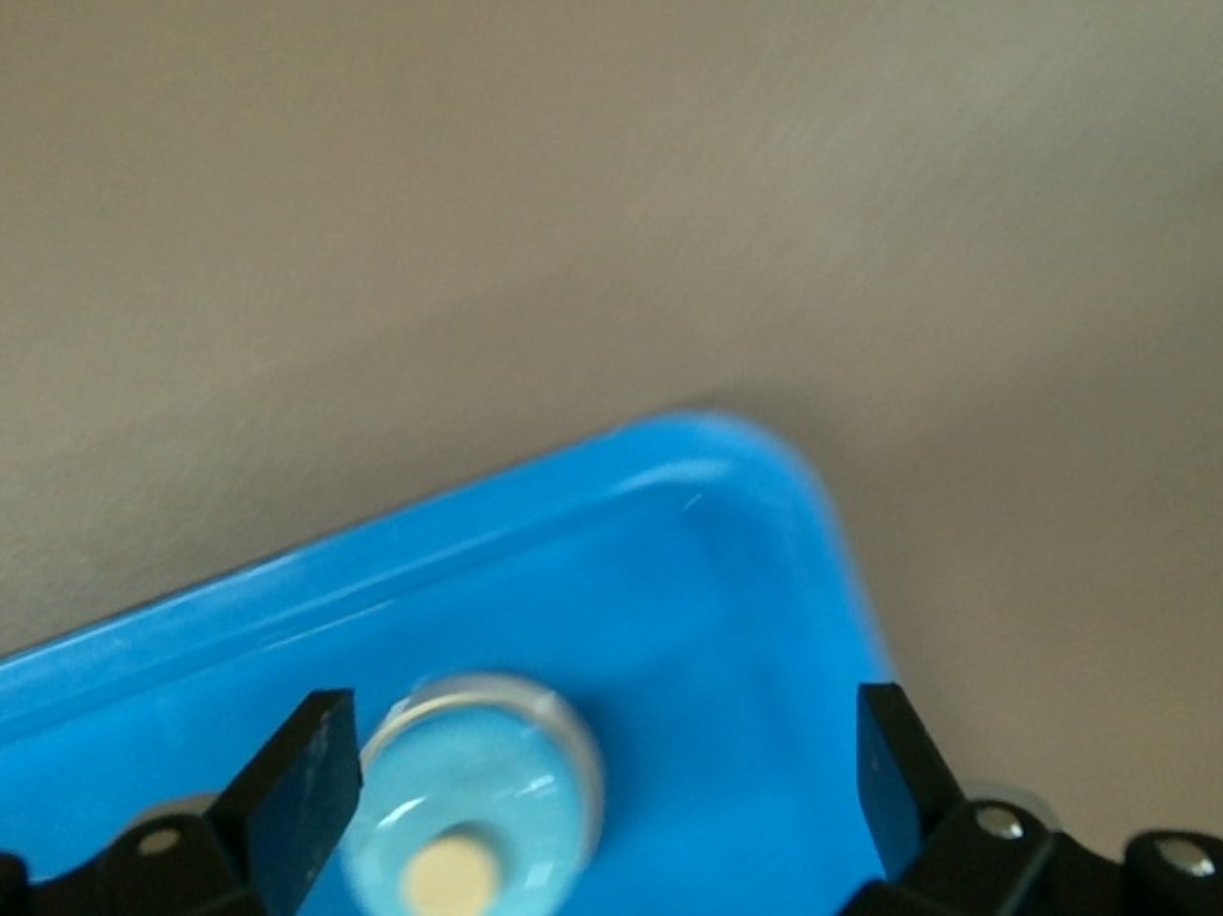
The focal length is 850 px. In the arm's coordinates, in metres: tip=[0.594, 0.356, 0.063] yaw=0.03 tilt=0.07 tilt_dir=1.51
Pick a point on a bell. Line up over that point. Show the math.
Bell: at (473, 807)
Where the gripper would land: (619, 600)
Gap right in the picture ≈ -0.035 m
Gap up in the picture ≈ -0.043 m
Picture right, in the arm's axes = (cos(yaw), sin(yaw)) = (cos(0.03), sin(0.03)) = (1.000, 0.030)
Picture up, in the arm's axes = (-sin(yaw), cos(yaw)) = (-0.030, 1.000)
Move = gap right * picture right + gap up * picture up = -0.035 * (1.000, 0.030) + (-0.043) * (-0.030, 1.000) = (-0.034, -0.044) m
Target = tip + move = (0.594, 0.356) + (-0.034, -0.044) = (0.560, 0.312) m
Distance to move = sqrt((-0.034)^2 + (-0.044)^2) = 0.056 m
Lined up before the move (within 0.02 m)? 0.056 >= 0.02, so no
